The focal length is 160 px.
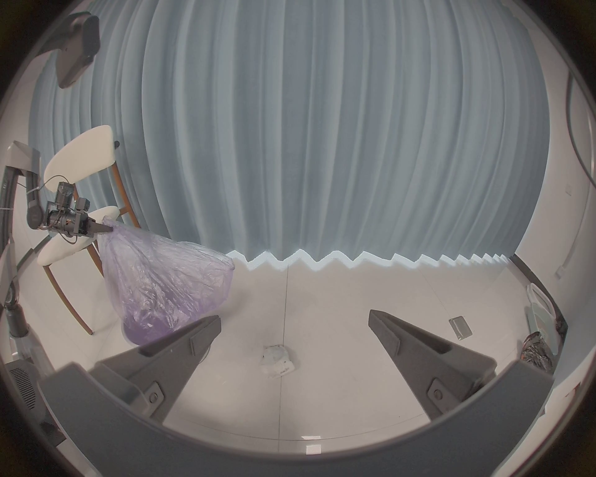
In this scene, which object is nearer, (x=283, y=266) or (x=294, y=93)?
(x=294, y=93)

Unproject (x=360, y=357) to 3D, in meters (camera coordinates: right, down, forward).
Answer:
(0.219, 0.409, 0.459)

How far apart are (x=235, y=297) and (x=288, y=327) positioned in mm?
268

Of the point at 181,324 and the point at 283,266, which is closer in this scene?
the point at 181,324

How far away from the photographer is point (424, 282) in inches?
28.54

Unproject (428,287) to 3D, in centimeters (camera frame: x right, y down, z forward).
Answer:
(70.2, 25.6, 69.3)

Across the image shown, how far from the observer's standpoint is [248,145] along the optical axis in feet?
1.817

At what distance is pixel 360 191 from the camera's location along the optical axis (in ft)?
2.091

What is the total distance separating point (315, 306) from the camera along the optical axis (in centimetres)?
63.8

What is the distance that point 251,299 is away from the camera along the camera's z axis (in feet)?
2.141

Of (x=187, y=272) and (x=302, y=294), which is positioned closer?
(x=187, y=272)

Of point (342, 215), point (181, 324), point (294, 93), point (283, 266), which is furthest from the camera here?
point (283, 266)

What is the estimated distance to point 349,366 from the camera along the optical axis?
0.436 m

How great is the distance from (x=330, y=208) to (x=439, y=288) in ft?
2.480

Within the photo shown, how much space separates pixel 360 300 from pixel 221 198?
782mm

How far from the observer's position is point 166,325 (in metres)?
0.277

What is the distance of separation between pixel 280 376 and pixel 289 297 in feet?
1.042

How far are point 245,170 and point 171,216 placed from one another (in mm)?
448

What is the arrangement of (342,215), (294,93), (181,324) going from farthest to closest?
(342,215) > (294,93) > (181,324)

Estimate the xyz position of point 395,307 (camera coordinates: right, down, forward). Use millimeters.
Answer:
(437, 304, 616)

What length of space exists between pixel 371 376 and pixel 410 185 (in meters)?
0.753

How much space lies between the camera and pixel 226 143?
52.8 cm

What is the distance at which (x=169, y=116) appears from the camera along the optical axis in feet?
1.544
